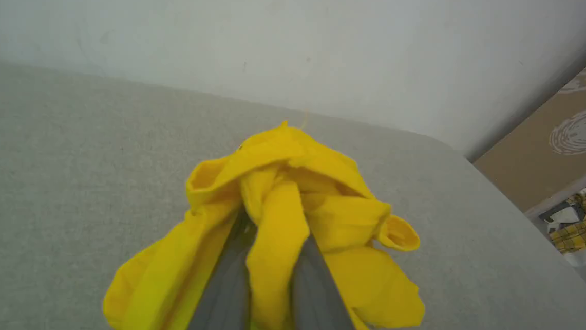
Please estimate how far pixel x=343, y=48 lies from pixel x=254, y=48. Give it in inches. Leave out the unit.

7.4

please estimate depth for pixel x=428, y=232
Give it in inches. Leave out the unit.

12.1

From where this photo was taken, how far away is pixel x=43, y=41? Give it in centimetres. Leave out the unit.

34.5

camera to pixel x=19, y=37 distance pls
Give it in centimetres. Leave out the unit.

33.0

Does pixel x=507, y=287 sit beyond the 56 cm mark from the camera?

No

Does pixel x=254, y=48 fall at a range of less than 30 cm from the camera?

No

